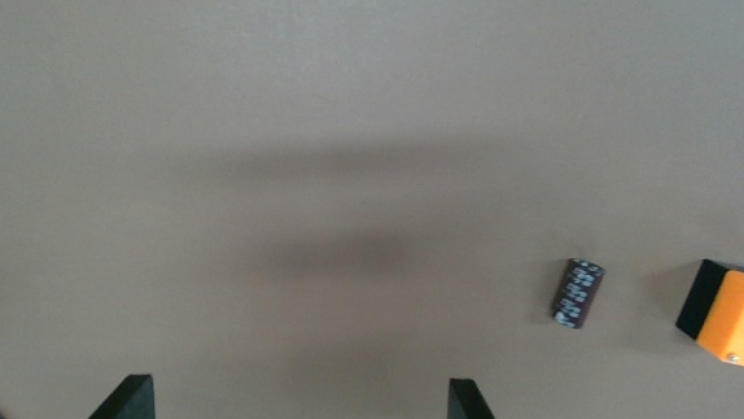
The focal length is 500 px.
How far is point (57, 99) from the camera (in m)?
0.445
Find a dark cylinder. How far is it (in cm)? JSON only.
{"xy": [578, 292], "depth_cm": 46.7}
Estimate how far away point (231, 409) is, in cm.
52.5
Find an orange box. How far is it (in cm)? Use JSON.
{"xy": [718, 313], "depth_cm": 45.6}
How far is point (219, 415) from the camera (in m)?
0.527
